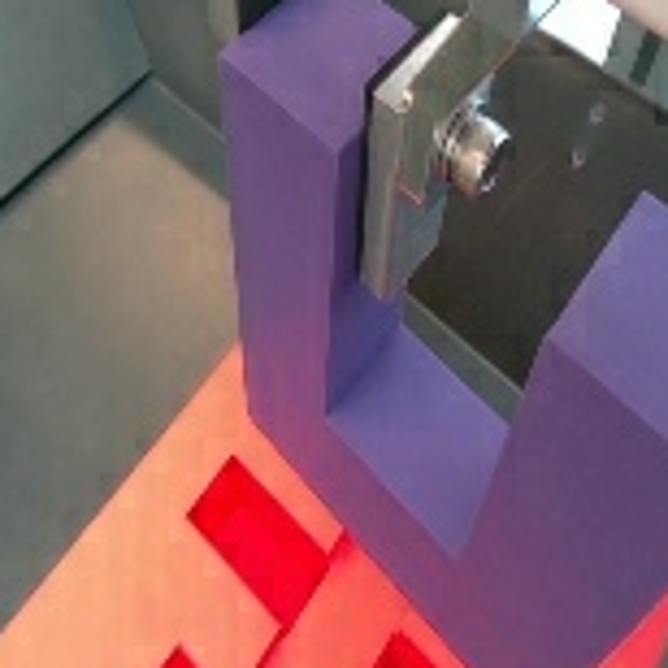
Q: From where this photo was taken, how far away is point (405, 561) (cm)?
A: ~17.8 centimeters
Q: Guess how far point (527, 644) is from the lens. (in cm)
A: ~15.3 centimeters
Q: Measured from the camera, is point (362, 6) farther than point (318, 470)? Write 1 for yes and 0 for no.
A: 0
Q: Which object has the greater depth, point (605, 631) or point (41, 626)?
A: point (41, 626)
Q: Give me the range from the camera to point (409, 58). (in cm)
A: ~12.1 centimeters
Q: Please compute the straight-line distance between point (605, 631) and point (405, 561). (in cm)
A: ~5.8 centimeters
